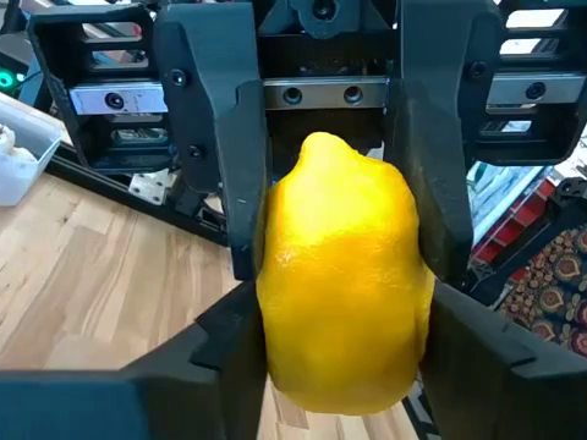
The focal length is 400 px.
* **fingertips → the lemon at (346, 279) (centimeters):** 3
